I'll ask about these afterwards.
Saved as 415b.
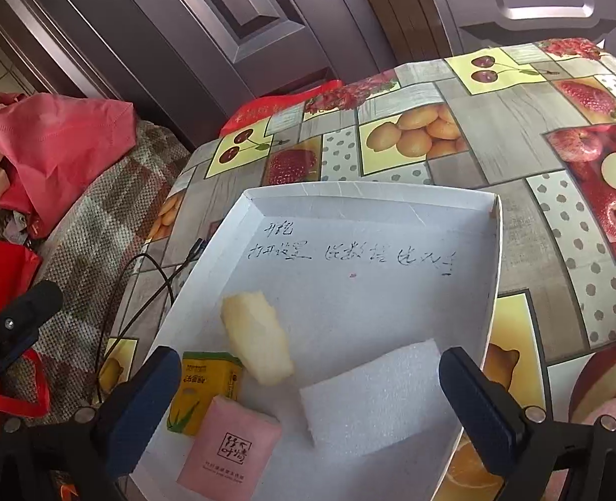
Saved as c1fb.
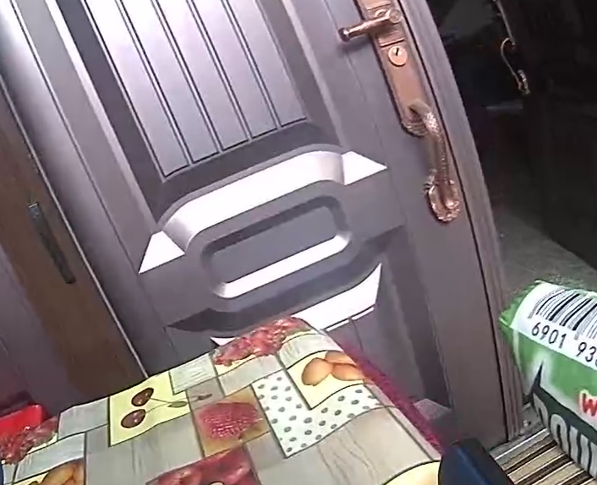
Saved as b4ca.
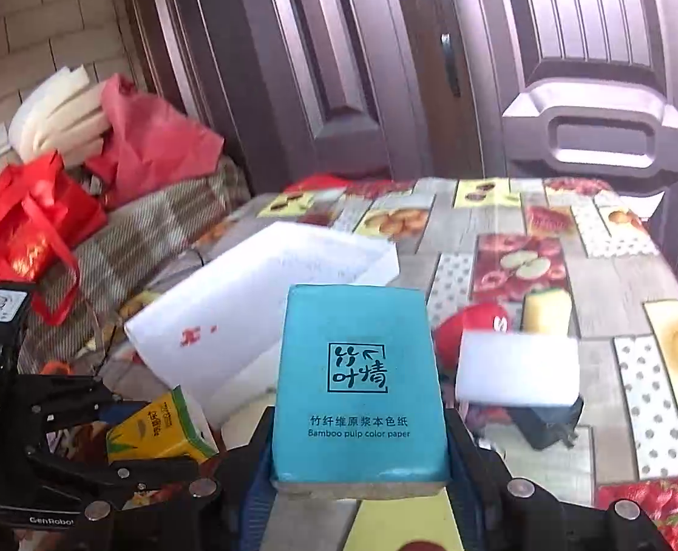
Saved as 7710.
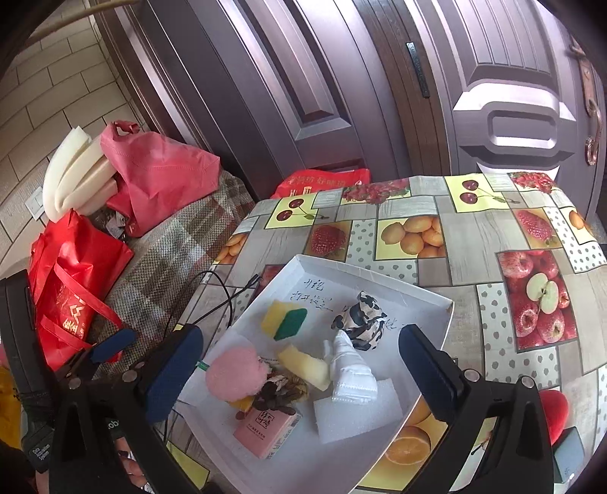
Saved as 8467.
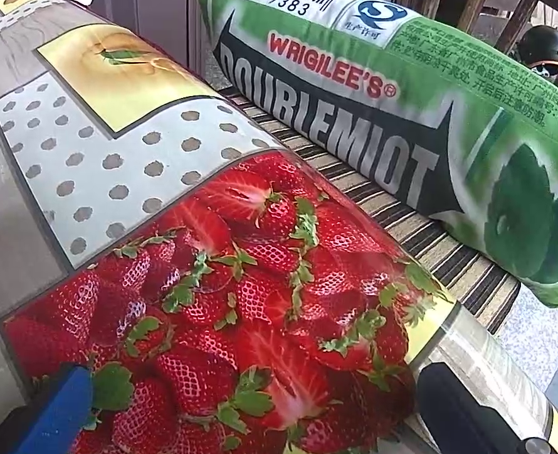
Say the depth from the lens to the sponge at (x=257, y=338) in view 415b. 0.193 m
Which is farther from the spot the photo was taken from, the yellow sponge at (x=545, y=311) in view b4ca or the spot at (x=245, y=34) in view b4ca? The spot at (x=245, y=34) in view b4ca
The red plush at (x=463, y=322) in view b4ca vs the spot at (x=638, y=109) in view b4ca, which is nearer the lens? The red plush at (x=463, y=322) in view b4ca
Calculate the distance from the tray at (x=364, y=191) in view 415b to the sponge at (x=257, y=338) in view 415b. 0.142 m
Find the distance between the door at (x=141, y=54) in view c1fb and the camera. 0.847 m
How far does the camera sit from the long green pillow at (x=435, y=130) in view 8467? 0.346 m
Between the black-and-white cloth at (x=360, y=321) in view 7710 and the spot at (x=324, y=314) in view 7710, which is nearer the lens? The black-and-white cloth at (x=360, y=321) in view 7710
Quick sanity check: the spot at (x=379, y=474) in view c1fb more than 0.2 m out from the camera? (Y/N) Y
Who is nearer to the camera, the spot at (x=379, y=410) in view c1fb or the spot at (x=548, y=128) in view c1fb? The spot at (x=379, y=410) in view c1fb
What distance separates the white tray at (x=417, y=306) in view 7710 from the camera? 0.259 m
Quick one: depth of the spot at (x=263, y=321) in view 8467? 0.118 m
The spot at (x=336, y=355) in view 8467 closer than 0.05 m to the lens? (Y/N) N
